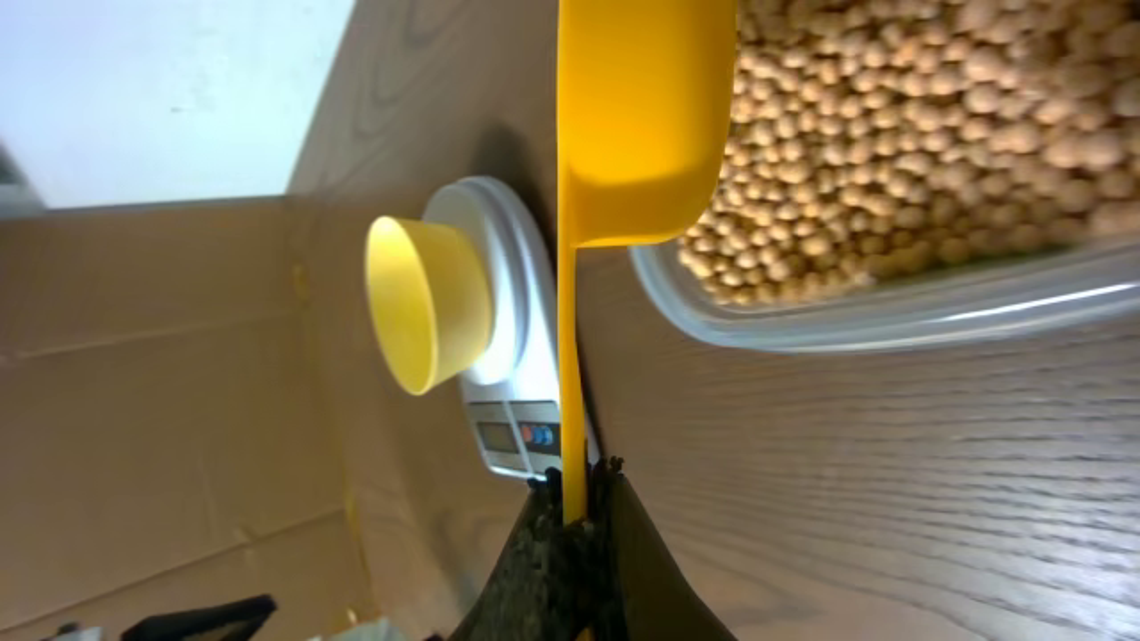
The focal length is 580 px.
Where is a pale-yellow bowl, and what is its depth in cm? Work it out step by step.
Pixel: (424, 275)
Opposite edges: (416, 221), (443, 380)
Span in the image = √((443 - 416)² + (380 - 221)²) = 161 px
True span ≈ 10.1 cm
Distance from the camera = focal length · true span / span in the image = 580 · 10.1 / 161 = 36.4 cm
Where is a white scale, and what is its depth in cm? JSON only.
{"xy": [508, 383], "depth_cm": 40.4}
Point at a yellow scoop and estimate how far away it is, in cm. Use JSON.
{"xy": [647, 50], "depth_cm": 9.9}
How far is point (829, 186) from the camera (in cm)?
15.9
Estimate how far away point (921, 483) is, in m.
0.20
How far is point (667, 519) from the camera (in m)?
0.33
